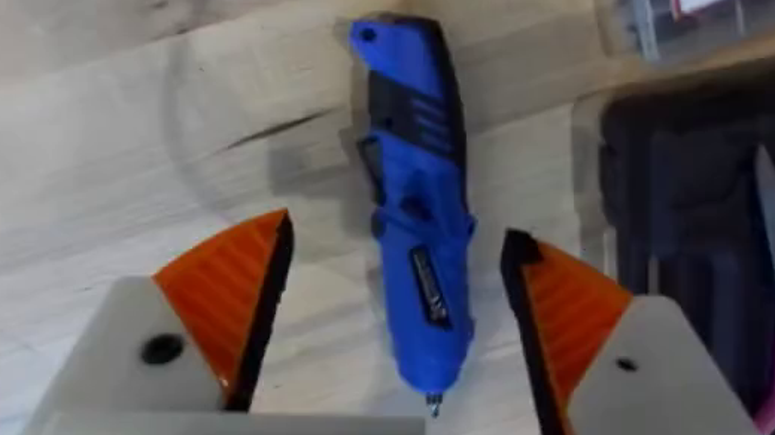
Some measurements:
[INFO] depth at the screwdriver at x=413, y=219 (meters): 0.27
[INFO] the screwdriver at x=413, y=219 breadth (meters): 0.05
